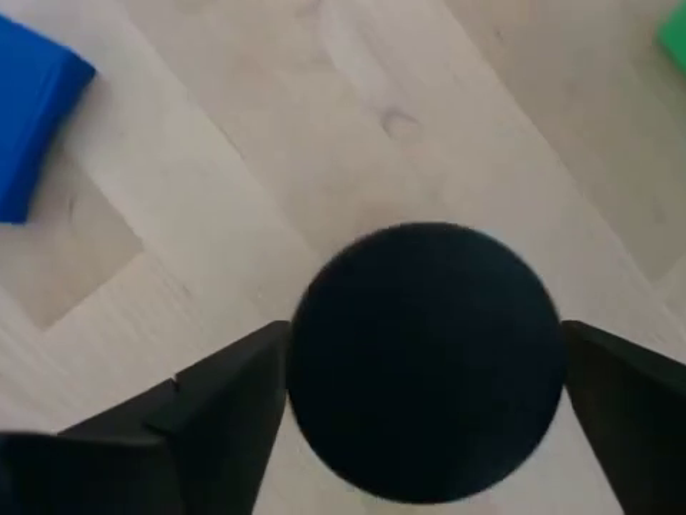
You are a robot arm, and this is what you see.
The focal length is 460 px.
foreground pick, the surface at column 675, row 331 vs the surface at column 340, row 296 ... The surface at column 340, row 296.
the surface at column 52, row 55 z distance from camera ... 15.9 centimetres.
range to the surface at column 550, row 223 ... 17.4 centimetres.
